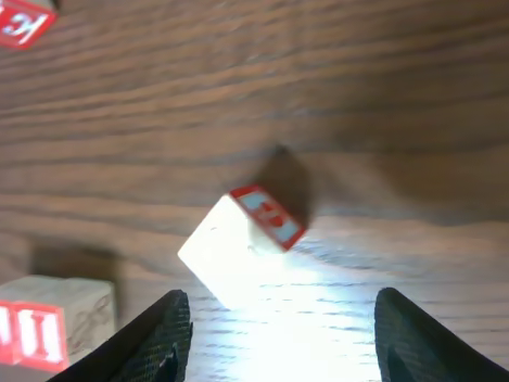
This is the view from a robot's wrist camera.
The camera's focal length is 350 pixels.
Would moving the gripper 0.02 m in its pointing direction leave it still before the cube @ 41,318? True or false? True
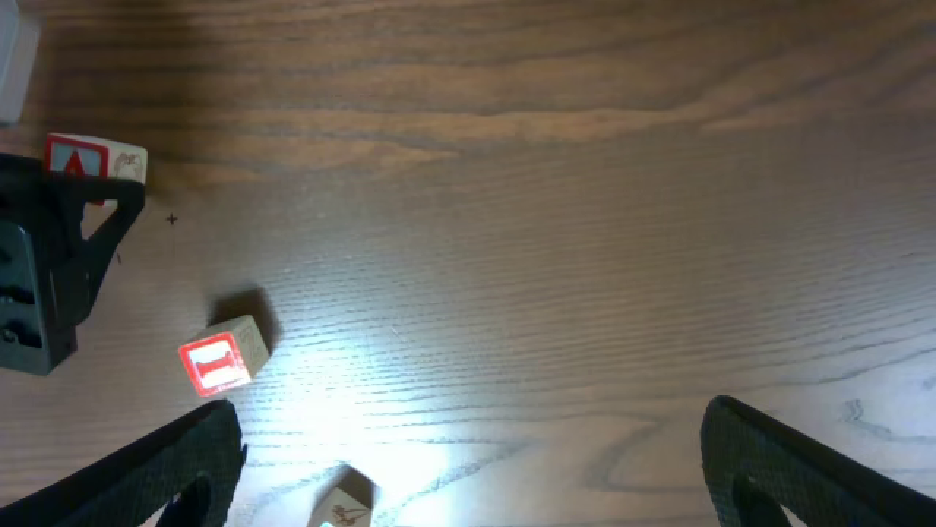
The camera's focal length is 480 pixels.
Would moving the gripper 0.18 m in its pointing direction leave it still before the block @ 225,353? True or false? False
